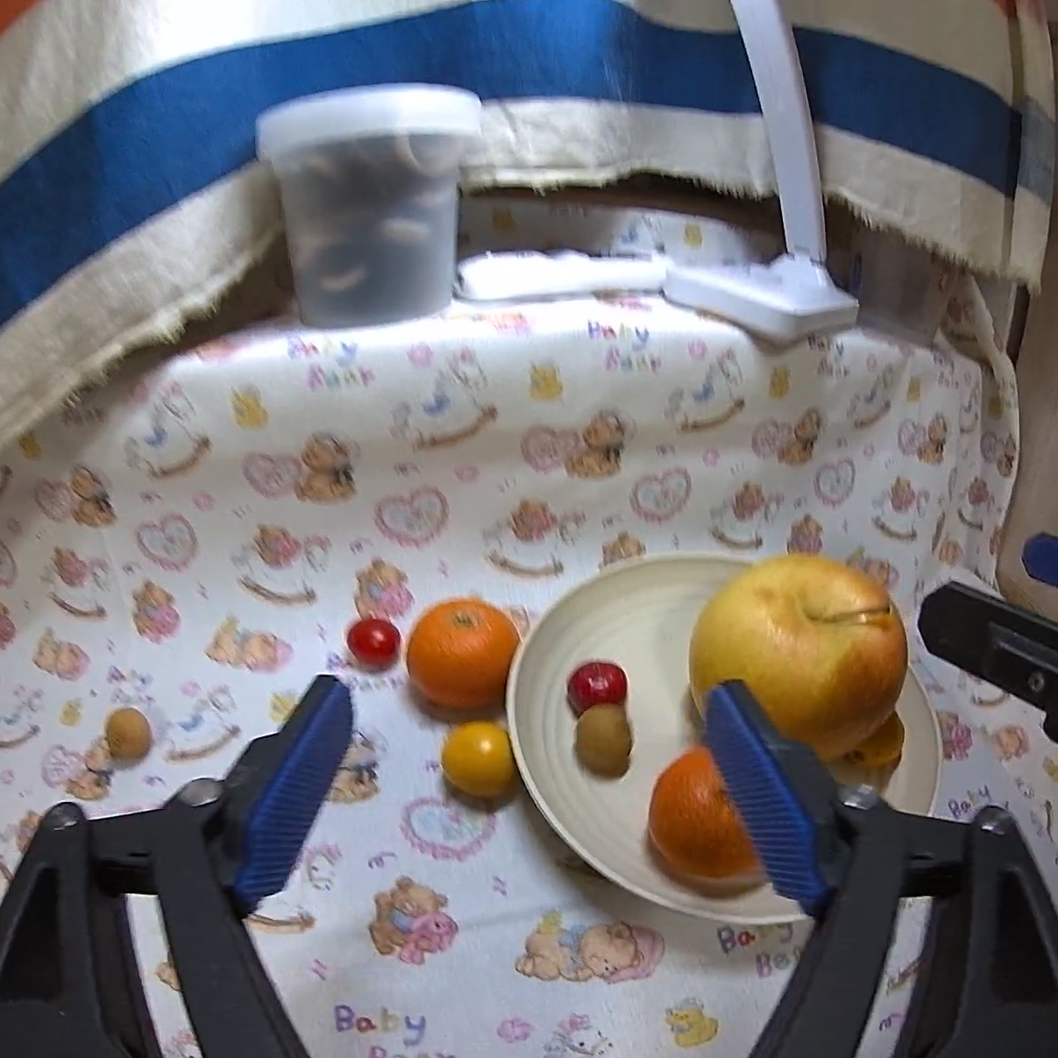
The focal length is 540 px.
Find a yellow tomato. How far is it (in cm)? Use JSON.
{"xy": [476, 755], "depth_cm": 18.5}
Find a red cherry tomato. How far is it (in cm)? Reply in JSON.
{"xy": [598, 683], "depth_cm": 21.7}
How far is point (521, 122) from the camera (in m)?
0.207
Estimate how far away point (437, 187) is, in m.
0.197
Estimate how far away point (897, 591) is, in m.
0.319
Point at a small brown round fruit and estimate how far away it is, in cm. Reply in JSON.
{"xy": [603, 730], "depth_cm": 19.6}
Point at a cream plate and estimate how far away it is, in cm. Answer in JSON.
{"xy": [632, 616], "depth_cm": 26.9}
